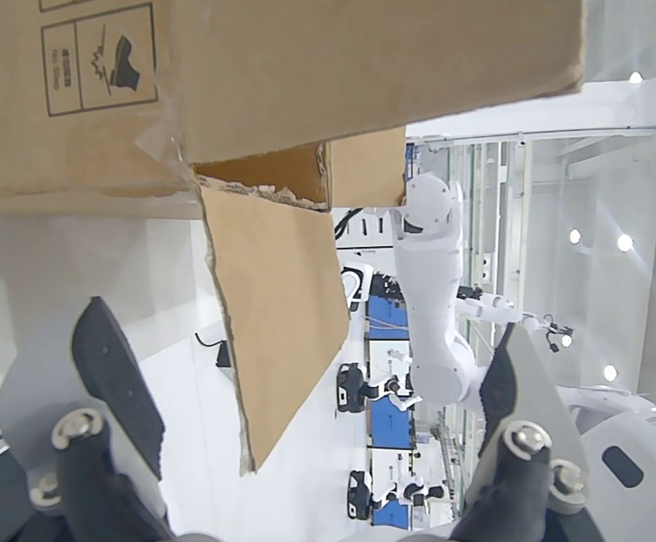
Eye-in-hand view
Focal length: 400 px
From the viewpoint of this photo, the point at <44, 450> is 0.08m away.
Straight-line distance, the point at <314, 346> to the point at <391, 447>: 6.45m.
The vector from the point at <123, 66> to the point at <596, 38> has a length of 6.59m.
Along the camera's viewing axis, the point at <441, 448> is 6.30m out.
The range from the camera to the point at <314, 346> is 0.26m.
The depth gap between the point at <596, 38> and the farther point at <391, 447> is 0.96m.
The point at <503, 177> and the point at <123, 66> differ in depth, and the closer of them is the point at <123, 66>.
